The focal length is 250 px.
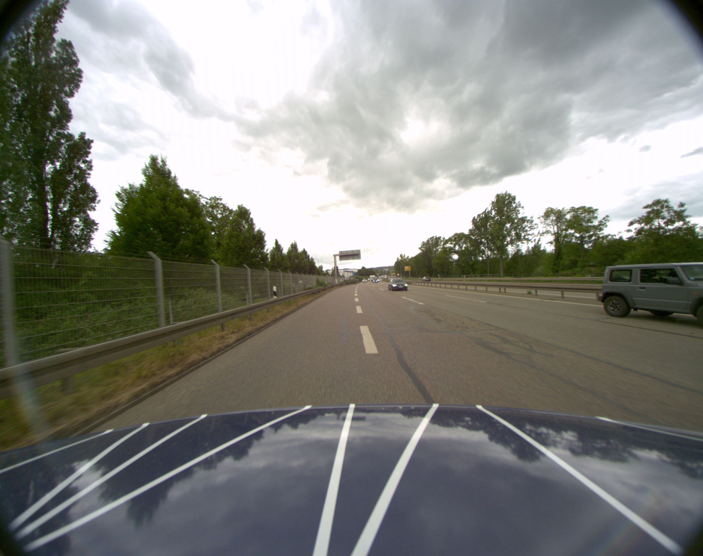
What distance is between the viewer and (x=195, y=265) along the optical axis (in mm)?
9955

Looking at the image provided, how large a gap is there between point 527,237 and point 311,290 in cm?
5123

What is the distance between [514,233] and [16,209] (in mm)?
72344

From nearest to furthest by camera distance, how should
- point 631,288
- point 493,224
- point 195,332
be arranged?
point 195,332 < point 631,288 < point 493,224

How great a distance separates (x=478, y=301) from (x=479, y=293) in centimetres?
652

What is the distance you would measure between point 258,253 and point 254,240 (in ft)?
3.24

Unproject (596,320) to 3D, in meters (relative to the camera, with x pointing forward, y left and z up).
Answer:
(7.96, -7.87, -1.28)

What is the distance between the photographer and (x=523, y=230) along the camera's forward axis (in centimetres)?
5436

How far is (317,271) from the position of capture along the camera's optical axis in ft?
138

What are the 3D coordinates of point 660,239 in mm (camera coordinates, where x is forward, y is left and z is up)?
(28603, -35621, 4826)

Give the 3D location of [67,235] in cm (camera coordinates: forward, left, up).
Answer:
(1799, 2083, 329)

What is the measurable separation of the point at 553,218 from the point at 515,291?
33906 mm

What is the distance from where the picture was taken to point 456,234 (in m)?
77.9

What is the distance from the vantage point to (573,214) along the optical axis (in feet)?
130

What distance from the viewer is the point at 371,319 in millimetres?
9568

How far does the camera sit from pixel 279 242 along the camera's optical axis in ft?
85.3

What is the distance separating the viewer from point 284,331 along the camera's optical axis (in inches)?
323

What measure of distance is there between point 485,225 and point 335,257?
38.6 metres

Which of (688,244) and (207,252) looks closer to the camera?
(207,252)

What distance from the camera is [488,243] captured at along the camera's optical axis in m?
58.5

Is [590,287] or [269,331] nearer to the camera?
[269,331]

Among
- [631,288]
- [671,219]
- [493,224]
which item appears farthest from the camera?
[493,224]
